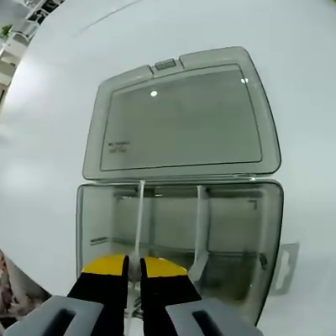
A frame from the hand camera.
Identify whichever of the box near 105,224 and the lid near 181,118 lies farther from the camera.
the box
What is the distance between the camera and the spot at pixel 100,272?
8 centimetres
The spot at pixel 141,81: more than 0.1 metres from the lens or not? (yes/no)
yes
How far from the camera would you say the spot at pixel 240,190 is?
14 centimetres
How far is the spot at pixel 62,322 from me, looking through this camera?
4 centimetres
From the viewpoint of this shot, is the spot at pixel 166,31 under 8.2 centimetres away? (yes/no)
no
